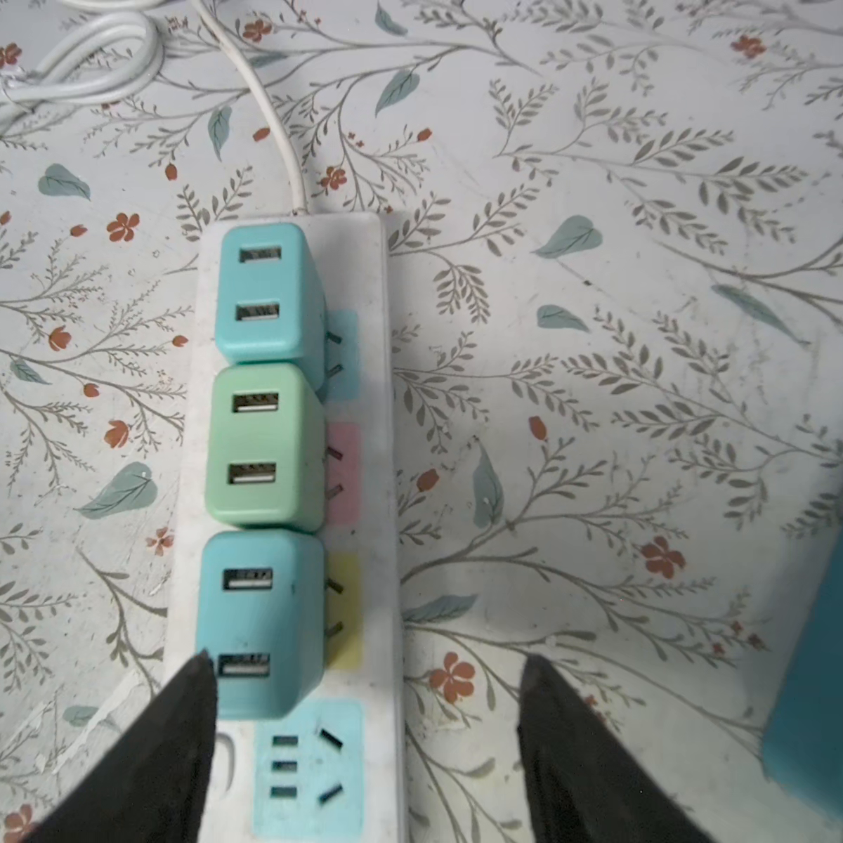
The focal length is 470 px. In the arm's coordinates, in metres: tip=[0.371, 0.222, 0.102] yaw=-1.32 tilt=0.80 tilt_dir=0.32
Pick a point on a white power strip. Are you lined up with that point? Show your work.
White power strip: at (362, 674)
Spot straight below the gripper: (376, 645)
Error right in the image: about -0.005 m
Error up in the image: about -0.008 m
Image right, in the arm's axes = (cos(yaw), sin(yaw)) = (cos(-1.32), sin(-1.32)) = (0.248, -0.969)
Image up, in the arm's axes = (-sin(yaw), cos(yaw)) = (0.969, 0.248)
Move = error right * image right + error up * image up = -0.005 * (0.248, -0.969) + (-0.008) * (0.969, 0.248) = (-0.009, 0.003) m
Goal = tip + move = (0.371, 0.222) + (-0.009, 0.003) = (0.362, 0.225) m
Length of the move = sqrt((-0.009)^2 + 0.003^2) = 0.009 m
Lined up (within 0.02 m)? 0.009 < 0.02, so yes
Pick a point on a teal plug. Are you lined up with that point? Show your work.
Teal plug: at (269, 300)
Spot straight below the gripper: (376, 645)
Error right in the image: about -0.028 m
Error up in the image: about 0.089 m
Image right, in the arm's axes = (cos(yaw), sin(yaw)) = (cos(-1.32), sin(-1.32)) = (0.248, -0.969)
Image up, in the arm's axes = (-sin(yaw), cos(yaw)) = (0.969, 0.248)
Move = error right * image right + error up * image up = -0.028 * (0.248, -0.969) + 0.089 * (0.969, 0.248) = (0.079, 0.049) m
Goal = tip + move = (0.371, 0.222) + (0.079, 0.049) = (0.450, 0.271) m
Length of the move = sqrt(0.079^2 + 0.049^2) = 0.093 m
Lined up (within 0.02 m)? 0.093 >= 0.02, so no
